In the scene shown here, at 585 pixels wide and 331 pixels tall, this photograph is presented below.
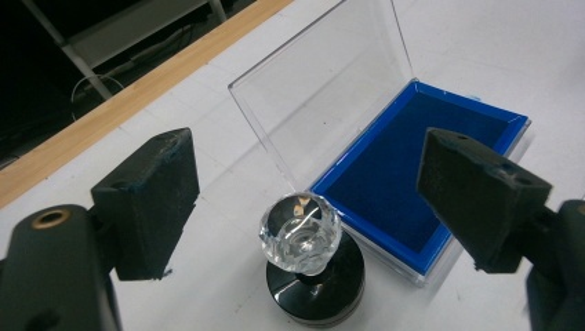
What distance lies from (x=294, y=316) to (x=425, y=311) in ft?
0.226

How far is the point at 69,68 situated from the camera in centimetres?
131.8

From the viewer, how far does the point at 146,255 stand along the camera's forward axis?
0.238 feet

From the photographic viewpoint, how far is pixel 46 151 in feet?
1.086

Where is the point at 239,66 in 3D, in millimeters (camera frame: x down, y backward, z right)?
(-110, -332, -60)

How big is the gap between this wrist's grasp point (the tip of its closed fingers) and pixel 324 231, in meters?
0.034

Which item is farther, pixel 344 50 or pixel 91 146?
pixel 91 146

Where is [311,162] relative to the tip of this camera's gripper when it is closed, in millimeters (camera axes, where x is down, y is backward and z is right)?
(2, -122, 9)

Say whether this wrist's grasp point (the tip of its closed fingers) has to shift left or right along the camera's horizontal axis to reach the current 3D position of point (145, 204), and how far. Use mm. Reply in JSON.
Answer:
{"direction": "left", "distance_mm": 40}

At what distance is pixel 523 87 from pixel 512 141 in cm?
7.8

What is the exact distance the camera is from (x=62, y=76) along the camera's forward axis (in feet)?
4.319

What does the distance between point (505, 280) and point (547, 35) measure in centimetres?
23.9

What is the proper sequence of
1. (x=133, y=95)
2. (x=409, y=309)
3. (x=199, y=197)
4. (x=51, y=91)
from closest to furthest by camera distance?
(x=409, y=309)
(x=199, y=197)
(x=133, y=95)
(x=51, y=91)

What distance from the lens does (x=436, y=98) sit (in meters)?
0.226

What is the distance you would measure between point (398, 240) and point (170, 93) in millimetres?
279

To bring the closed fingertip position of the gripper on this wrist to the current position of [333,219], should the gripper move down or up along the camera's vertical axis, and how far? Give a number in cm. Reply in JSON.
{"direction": "down", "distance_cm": 2.6}

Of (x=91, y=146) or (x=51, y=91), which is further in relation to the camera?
(x=51, y=91)

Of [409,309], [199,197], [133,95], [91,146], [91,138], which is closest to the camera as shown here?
[409,309]

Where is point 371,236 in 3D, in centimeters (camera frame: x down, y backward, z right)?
(4.0, -17.0, 4.5)

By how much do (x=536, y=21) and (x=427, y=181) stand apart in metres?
0.296

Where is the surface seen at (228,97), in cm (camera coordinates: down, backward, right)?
(-6.9, -30.2, -6.5)

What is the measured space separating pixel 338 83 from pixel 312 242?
0.134 metres

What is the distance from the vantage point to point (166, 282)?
193mm

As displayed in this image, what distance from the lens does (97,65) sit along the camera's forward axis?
140.7cm

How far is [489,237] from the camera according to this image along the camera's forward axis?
74mm

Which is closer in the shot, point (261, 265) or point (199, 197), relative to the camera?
point (261, 265)

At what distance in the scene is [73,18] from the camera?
4.135 feet
